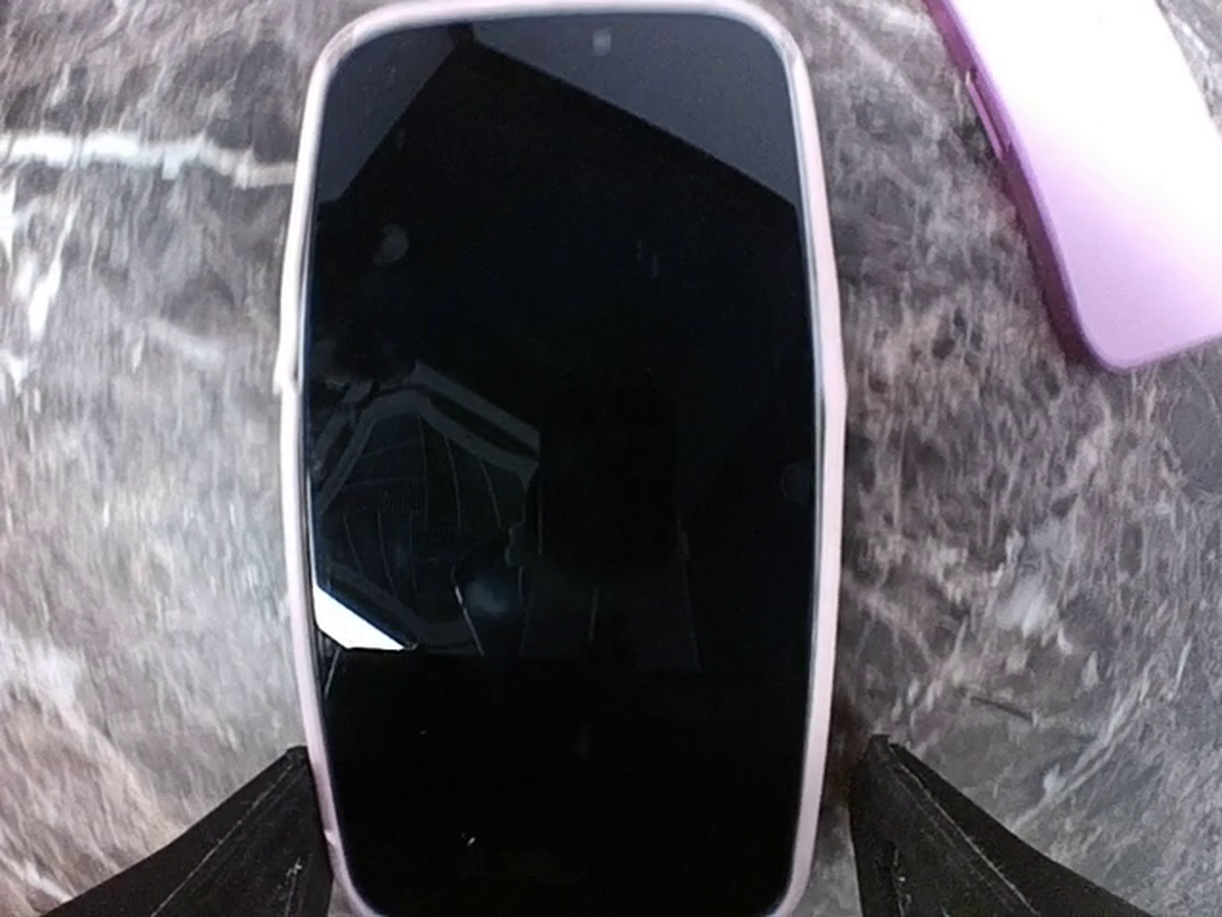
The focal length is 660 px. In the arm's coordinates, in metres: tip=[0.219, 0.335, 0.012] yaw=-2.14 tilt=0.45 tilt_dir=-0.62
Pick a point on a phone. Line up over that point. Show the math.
Phone: at (562, 373)
Spot straight below the gripper: (595, 792)
Gap right in the picture ≈ -0.005 m
Gap up in the picture ≈ 0.063 m
Picture right, in the arm's axes = (cos(yaw), sin(yaw)) = (cos(-2.14), sin(-2.14)) = (-0.539, -0.842)
Picture up, in the arm's axes = (-sin(yaw), cos(yaw)) = (0.842, -0.539)
Move = gap right × picture right + gap up × picture up = -0.005 × (-0.539, -0.842) + 0.063 × (0.842, -0.539) = (0.056, -0.030) m
New position = tip + move = (0.219, 0.335) + (0.056, -0.030) = (0.275, 0.305) m
Length of the move = √(0.056² + (-0.030)²) = 0.064 m
Lined up already (within 0.02 m)? 0.064 ≥ 0.02, so no
